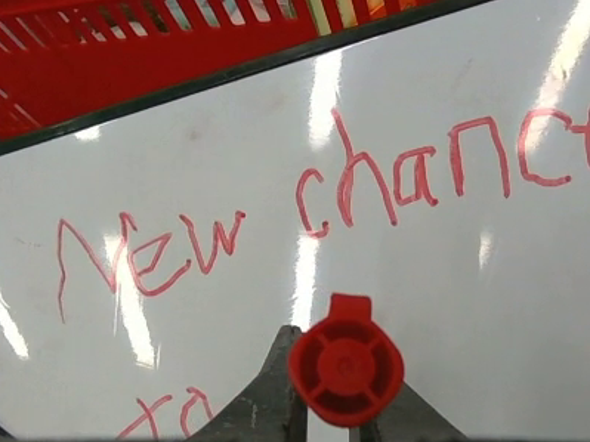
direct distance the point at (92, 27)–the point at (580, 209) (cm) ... 28.4
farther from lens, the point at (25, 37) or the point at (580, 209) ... point at (25, 37)
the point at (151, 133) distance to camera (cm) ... 23.6
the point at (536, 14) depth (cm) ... 20.1
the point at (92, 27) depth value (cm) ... 35.0
